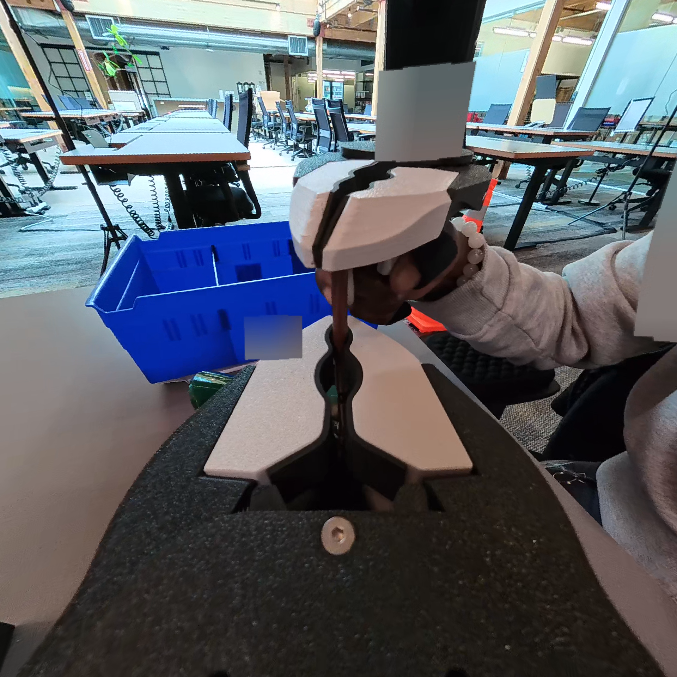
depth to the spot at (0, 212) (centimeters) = 282.8
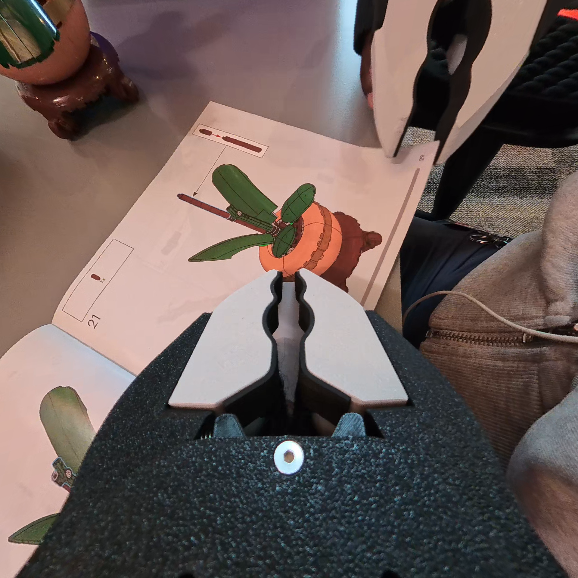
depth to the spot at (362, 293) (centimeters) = 14.2
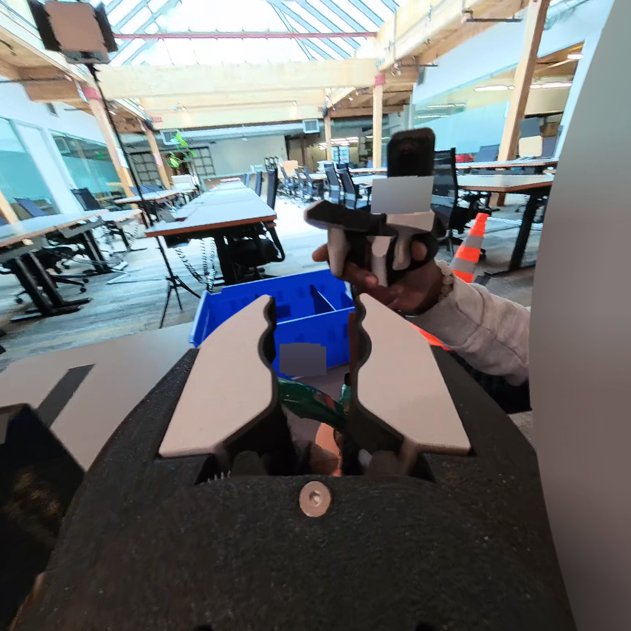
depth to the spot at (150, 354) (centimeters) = 53.2
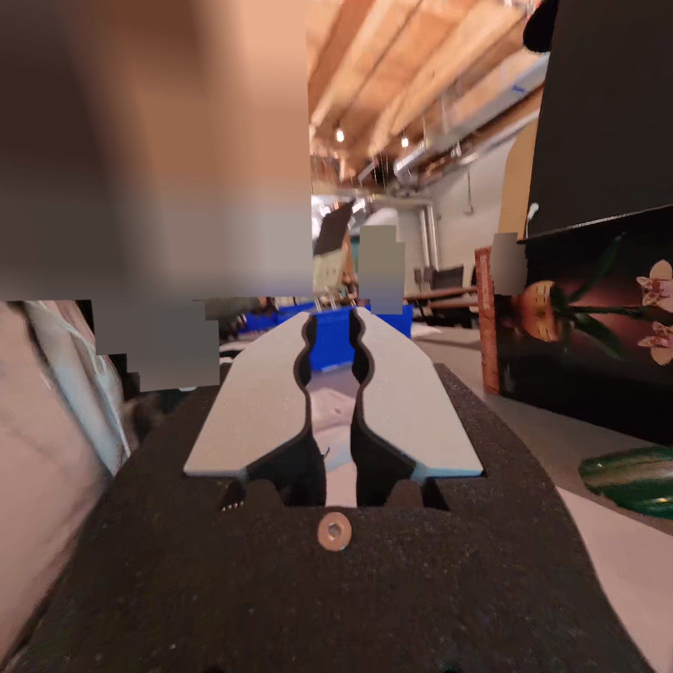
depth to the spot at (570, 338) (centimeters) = 28.0
